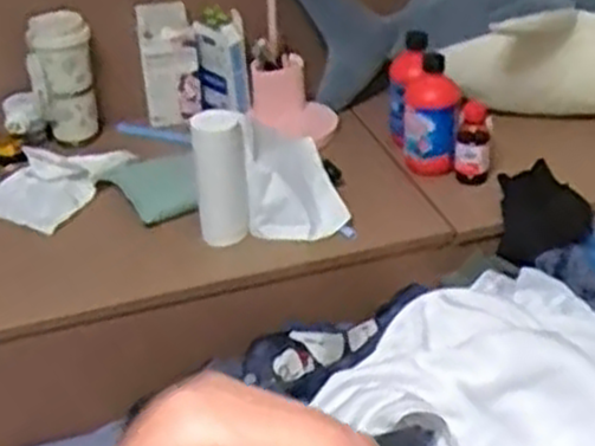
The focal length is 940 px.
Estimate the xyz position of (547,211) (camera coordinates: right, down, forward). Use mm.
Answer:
(328, -15, 1237)

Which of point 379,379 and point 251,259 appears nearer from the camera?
point 379,379

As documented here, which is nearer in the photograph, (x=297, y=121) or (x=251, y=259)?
(x=251, y=259)

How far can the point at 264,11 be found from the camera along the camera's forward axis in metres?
1.372

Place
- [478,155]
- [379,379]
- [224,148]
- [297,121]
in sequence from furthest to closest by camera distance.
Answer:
1. [297,121]
2. [478,155]
3. [224,148]
4. [379,379]

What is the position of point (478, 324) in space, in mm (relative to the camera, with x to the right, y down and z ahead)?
(188, 106, 970)

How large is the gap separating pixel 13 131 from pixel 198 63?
11.21 inches

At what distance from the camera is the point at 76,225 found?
4.006 ft

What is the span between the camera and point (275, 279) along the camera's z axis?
3.765 feet

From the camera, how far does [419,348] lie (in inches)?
38.15

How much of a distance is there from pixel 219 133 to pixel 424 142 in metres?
0.295

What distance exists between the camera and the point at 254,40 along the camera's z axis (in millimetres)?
1381

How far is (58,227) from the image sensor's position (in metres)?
1.220

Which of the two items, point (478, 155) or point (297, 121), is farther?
point (297, 121)

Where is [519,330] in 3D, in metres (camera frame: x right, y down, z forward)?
(0.227, 0.110, 0.956)

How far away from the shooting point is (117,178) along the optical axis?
127.2cm

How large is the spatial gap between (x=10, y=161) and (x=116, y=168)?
0.169 metres

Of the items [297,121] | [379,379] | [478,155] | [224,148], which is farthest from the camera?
[297,121]

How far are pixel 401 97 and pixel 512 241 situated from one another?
0.811ft

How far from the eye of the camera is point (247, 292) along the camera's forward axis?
1.147m

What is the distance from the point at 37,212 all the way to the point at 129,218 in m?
0.133

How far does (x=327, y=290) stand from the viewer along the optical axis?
117.2 cm

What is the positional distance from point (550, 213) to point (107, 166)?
1.946 feet
